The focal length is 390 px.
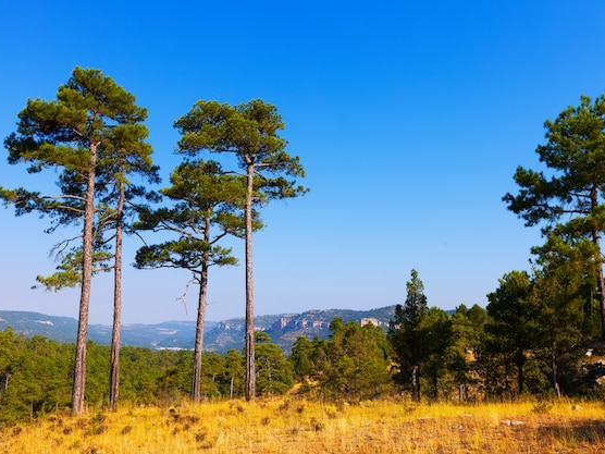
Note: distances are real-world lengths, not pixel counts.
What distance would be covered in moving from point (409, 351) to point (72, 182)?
24.0 m

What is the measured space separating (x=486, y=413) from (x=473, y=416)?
921 mm

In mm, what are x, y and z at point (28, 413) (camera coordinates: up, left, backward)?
(-22661, 33315, -48224)

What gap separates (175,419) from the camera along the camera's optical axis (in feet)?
37.3

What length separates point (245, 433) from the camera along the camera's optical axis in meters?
9.42

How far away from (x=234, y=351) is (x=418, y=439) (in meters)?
59.8

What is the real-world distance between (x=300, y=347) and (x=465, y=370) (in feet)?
166

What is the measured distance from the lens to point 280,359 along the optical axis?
60379 mm

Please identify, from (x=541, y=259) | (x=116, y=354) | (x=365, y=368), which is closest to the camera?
(x=541, y=259)

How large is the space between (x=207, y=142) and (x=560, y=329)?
62.1ft

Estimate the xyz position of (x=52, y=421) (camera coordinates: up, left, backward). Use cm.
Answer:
(-624, 799, -1267)

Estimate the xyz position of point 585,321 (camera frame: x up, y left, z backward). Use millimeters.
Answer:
(-6048, -18111, -24698)

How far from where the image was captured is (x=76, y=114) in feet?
47.2

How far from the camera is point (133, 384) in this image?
229 feet

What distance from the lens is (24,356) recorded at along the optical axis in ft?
216

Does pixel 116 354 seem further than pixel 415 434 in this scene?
Yes

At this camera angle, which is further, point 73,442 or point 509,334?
point 509,334

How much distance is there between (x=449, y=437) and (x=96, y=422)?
10030mm

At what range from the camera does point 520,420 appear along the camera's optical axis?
9551 millimetres

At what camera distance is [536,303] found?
1920 centimetres

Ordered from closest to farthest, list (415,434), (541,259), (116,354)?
1. (415,434)
2. (541,259)
3. (116,354)

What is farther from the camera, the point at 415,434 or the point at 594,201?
the point at 594,201

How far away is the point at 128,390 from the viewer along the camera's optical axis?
199 feet
